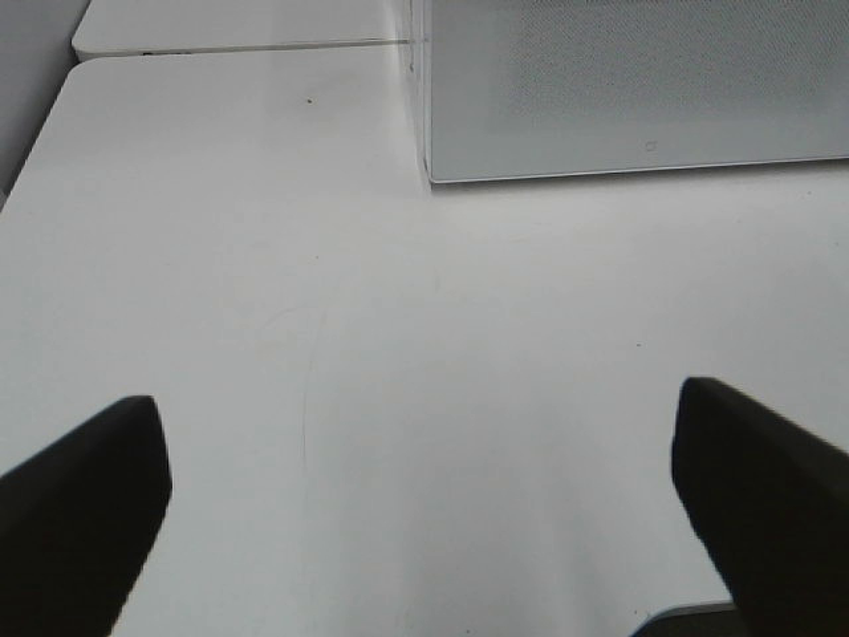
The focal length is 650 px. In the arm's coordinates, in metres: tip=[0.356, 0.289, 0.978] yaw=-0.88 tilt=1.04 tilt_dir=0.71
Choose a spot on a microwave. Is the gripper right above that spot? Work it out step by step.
Microwave: at (624, 93)
Spot straight below the gripper: below the image
Offset right in the image ≈ 0.149 m
Offset up in the image ≈ 0.369 m
Image right, in the arm's axes = (cos(yaw), sin(yaw)) = (cos(-0.88), sin(-0.88)) = (0.637, -0.771)
Image up, in the arm's axes = (-sin(yaw), cos(yaw)) = (0.771, 0.637)
Move = offset right × image right + offset up × image up = 0.149 × (0.637, -0.771) + 0.369 × (0.771, 0.637) = (0.379, 0.120) m
Goal = tip + move = (0.356, 0.289) + (0.379, 0.120) = (0.735, 0.409) m
Distance to move = √(0.379² + 0.120²) = 0.398 m
Lined up (within 0.02 m)? 0.398 ≥ 0.02, so no
